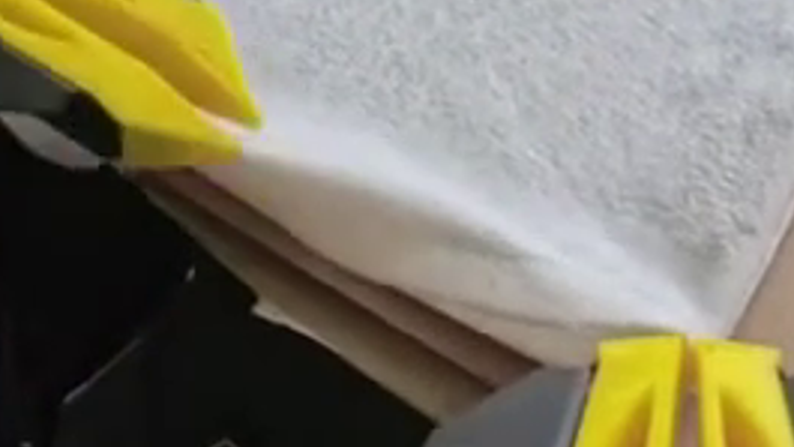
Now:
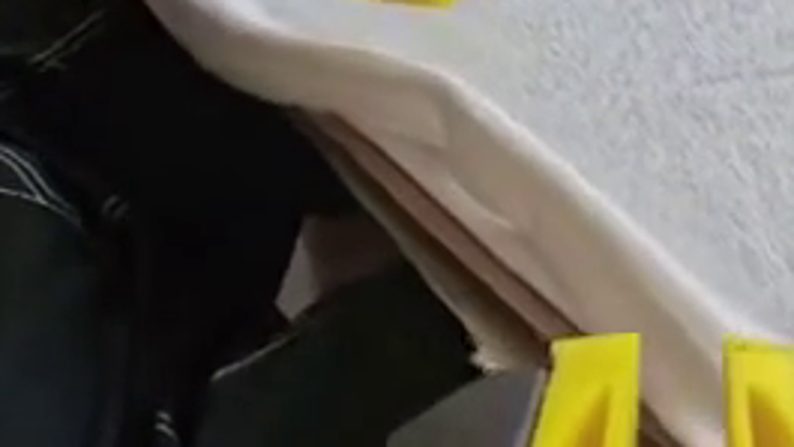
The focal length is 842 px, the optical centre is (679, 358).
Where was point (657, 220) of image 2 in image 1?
[419, 150]
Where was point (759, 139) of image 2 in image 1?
[515, 56]
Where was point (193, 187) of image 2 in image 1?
[45, 247]
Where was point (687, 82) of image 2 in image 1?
[444, 25]
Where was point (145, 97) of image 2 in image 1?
out of view
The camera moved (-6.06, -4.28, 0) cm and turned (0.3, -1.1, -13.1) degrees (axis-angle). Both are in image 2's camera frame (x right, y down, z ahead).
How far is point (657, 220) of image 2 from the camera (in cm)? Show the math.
In image 1: (419, 150)
Lens distortion: too large to triangulate
Estimated depth ≈ 28.8 cm
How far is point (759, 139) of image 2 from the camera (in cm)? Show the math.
In image 1: (515, 56)
Lens distortion: too large to triangulate
Estimated depth ≈ 31.4 cm
